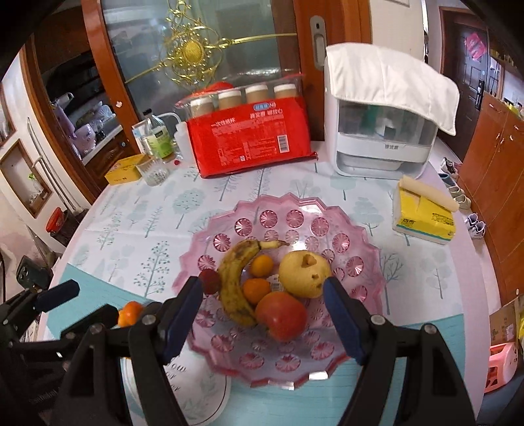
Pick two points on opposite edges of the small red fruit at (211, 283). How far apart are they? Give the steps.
Real size ≈ 3.5 cm
Opposite edges: (206, 268), (215, 293)
Size in the image = √((215 - 206)² + (293 - 268)²) = 27 px
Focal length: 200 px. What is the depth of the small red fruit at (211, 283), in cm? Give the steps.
Distance from the camera = focal length × real size / size in the image = 200 × 3.5 / 27 = 25.9 cm
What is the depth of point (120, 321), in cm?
25.4
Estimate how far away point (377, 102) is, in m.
0.247
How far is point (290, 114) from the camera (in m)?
0.403
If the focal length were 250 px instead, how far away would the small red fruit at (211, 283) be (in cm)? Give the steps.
Distance from the camera = focal length × real size / size in the image = 250 × 3.5 / 27 = 32.4 cm
